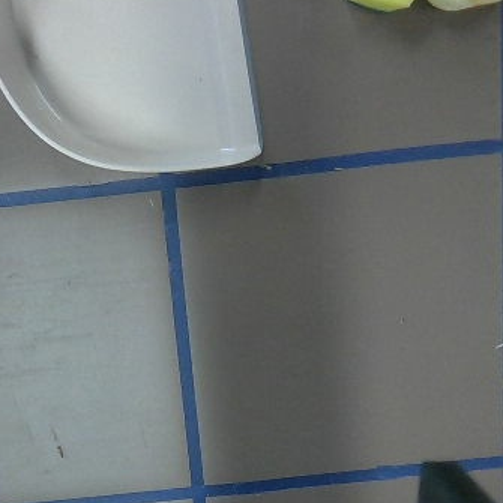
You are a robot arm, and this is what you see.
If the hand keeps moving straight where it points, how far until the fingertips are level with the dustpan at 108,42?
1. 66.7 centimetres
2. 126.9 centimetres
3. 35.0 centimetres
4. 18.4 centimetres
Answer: 3.
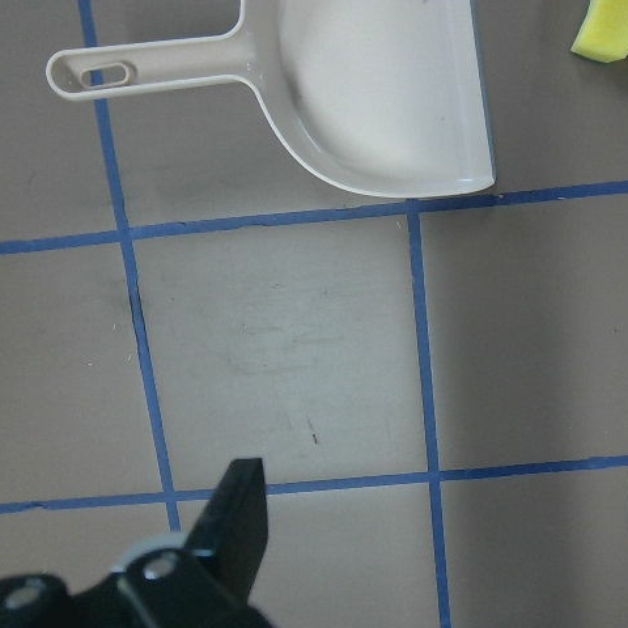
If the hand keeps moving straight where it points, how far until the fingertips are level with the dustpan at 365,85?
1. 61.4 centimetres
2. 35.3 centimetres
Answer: 2.
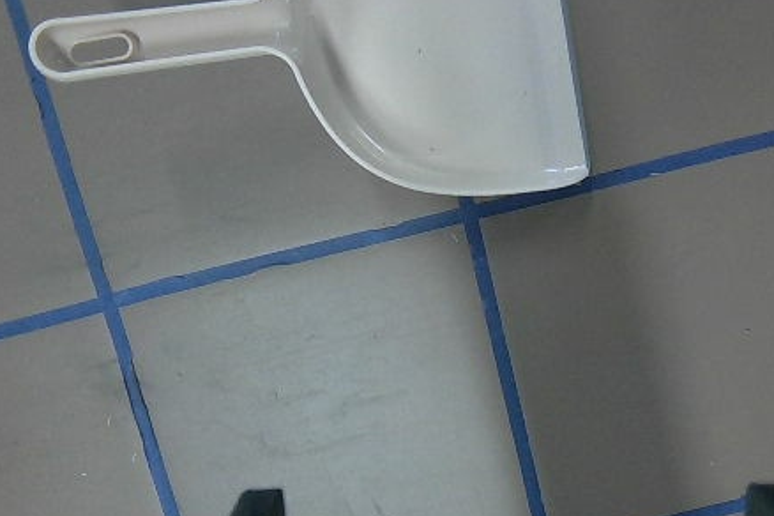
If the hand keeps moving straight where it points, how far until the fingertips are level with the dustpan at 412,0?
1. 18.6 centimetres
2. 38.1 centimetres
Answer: 2.
